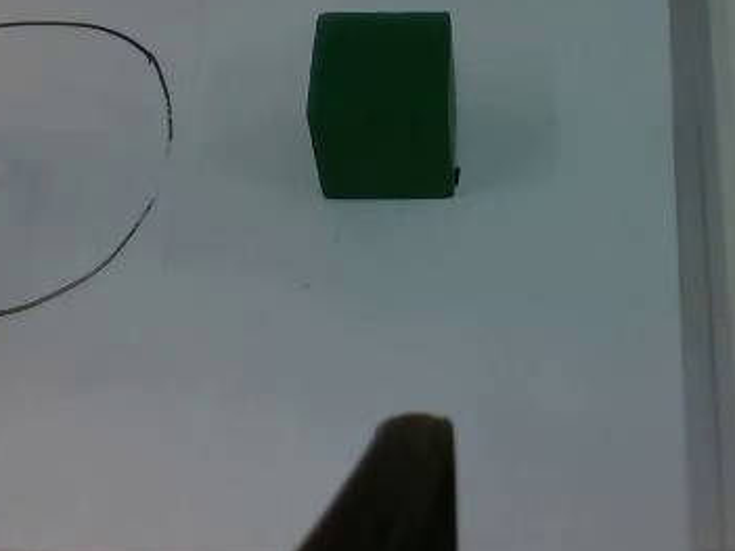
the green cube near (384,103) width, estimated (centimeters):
5.0
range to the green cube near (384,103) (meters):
0.430
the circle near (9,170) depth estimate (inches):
19.1
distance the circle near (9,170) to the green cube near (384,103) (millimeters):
158
